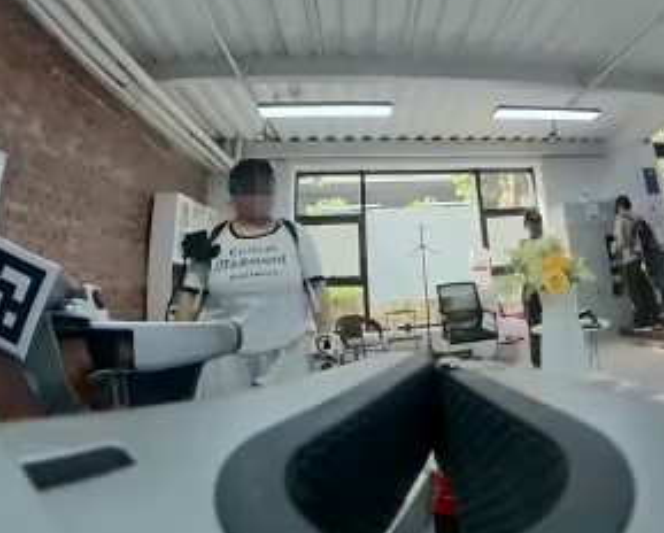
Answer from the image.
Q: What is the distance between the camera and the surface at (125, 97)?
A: I'd estimate 285 centimetres.
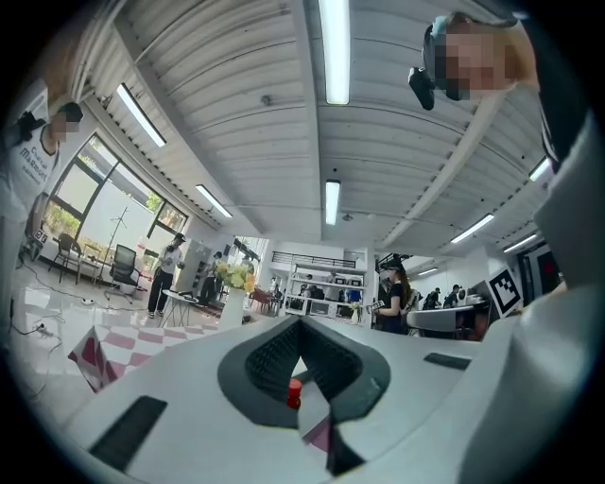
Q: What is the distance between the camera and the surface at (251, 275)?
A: I'd estimate 55 centimetres.
